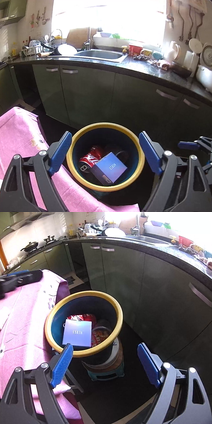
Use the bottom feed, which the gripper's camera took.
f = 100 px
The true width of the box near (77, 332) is 0.08m.
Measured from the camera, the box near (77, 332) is 0.27m away.
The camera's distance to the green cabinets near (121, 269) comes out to 0.59m.
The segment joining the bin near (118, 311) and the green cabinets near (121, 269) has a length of 0.44m.
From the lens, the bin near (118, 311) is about 0.28m away.
